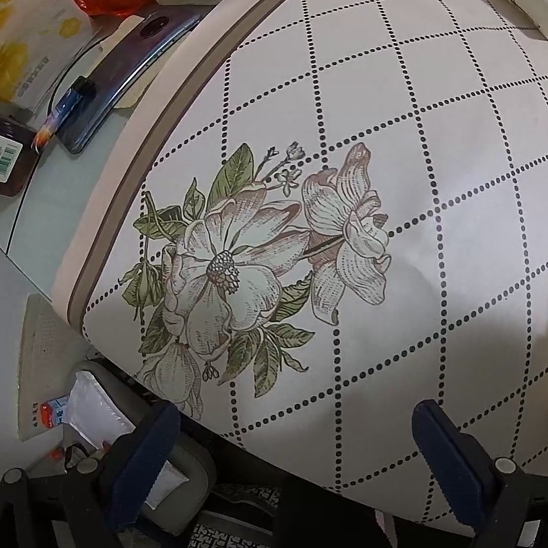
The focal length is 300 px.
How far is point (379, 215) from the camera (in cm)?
14.6
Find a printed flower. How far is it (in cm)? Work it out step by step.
Position in the image: (340, 201)
Edge pixels: (311, 236), (383, 230)
Apparent span = sqrt((383 - 311)**2 + (236 - 230)**2) = 72 px
True span ~ 3.7 cm
Distance = focal length * true span / apparent span = 300 * 3.7 / 72 = 15.4 cm
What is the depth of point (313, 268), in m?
0.15
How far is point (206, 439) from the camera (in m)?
0.60
